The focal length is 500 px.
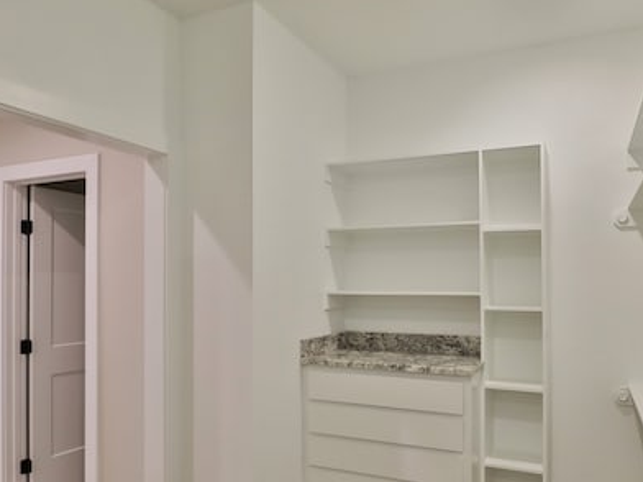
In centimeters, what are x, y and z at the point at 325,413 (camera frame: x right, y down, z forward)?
(3, 93, 260)

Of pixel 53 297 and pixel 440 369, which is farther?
pixel 53 297

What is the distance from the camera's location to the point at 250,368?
2.30 m

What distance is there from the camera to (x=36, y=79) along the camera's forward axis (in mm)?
2004

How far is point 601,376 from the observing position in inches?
96.2

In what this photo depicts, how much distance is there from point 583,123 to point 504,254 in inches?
31.5

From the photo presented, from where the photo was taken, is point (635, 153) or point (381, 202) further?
point (381, 202)

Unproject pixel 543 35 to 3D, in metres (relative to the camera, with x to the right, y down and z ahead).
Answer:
(1.19, -1.09, 2.66)

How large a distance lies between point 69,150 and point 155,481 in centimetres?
193

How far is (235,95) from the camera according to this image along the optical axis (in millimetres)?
2479

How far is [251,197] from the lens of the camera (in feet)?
7.82

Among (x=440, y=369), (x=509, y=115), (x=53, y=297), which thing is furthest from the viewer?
(x=53, y=297)

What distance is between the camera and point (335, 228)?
9.70ft

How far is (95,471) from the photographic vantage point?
107 inches

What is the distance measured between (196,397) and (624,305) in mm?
2223

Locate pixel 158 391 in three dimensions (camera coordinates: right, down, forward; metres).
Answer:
(-0.79, 0.74, 2.45)

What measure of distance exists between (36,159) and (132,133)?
122cm

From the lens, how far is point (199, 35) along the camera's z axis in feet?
8.55

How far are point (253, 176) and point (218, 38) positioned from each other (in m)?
0.72

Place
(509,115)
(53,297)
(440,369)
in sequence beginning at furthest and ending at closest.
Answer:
(53,297), (509,115), (440,369)

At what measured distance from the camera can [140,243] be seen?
2737 millimetres

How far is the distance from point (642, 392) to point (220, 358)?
204 cm

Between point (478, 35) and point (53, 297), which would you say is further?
point (53, 297)
